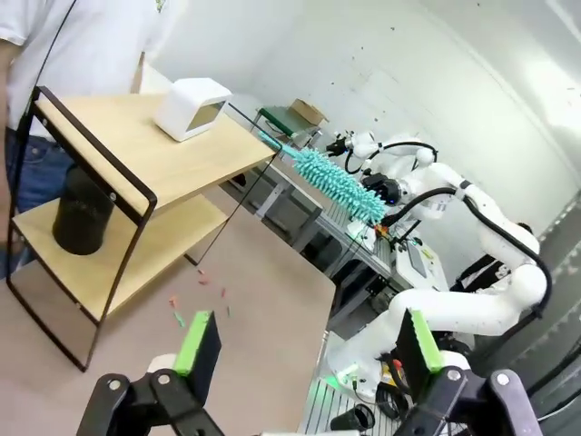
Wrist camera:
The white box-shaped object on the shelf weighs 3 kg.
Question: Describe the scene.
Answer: A two-tier wooden shelf with a black metal frame stands on a table, with a white box-shaped object on top and a dark cylinder on the lower tier. A fluffy duster lies near the shelf's far side, and white robot arms are in the background. A person in a white top stands at the left, and black gripper fingers show at the bottom.

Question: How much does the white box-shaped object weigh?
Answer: It weighs 3 kg.

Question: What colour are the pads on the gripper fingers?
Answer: The pads are bright green.

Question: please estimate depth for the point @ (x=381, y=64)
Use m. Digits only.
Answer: 3.04

